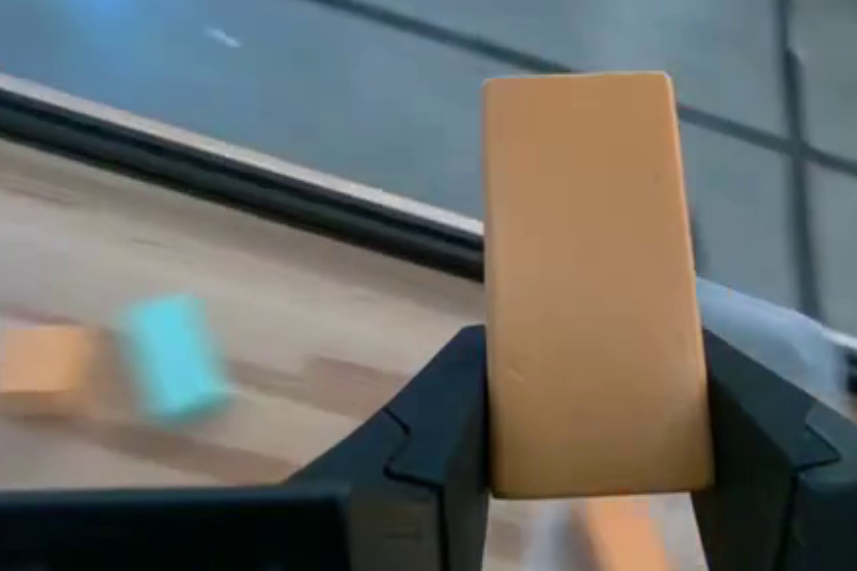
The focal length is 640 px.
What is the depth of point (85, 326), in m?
0.311
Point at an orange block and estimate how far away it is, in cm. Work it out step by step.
Pixel: (40, 371)
Endpoints: (43, 326), (43, 415)
Size in the image = 415 − 326 = 89 px
True size ≈ 3.8 cm
Distance from the camera = focal length × true size ÷ size in the image = 640 × 3.8 ÷ 89 = 27.3 cm
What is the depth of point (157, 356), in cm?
29.6
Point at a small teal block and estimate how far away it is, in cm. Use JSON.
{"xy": [175, 360], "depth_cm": 29.7}
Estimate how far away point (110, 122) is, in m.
0.369
